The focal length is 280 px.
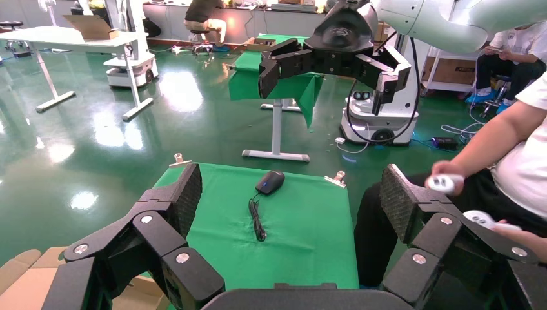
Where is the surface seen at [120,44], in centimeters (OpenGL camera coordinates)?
(-143.4, 106.8, -260.6)

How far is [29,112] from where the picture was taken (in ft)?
10.268

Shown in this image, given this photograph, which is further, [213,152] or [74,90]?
[74,90]

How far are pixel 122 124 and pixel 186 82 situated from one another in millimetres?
1403

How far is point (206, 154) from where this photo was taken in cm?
255.6

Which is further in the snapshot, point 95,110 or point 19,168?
point 95,110

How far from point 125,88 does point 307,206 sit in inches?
151.98

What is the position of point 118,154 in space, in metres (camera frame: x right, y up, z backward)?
(-1.405, 0.033, -2.517)

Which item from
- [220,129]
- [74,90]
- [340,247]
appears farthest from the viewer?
[74,90]

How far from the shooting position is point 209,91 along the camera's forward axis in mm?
3868

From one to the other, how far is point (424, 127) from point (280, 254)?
2.989 m

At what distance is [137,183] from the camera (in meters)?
2.201

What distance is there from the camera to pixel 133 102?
3.487 metres

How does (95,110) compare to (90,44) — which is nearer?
(90,44)

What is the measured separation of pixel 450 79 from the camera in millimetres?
3810

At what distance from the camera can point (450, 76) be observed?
3.790m

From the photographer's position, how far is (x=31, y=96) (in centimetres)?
351.3

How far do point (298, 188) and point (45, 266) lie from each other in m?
0.648

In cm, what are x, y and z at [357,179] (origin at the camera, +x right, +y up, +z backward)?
(65.5, -17.0, -222.0)

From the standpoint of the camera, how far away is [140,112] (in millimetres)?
3243

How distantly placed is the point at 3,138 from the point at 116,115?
0.988 meters

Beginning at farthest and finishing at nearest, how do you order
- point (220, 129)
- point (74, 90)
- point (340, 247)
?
1. point (74, 90)
2. point (220, 129)
3. point (340, 247)

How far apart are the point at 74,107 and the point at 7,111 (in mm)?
652
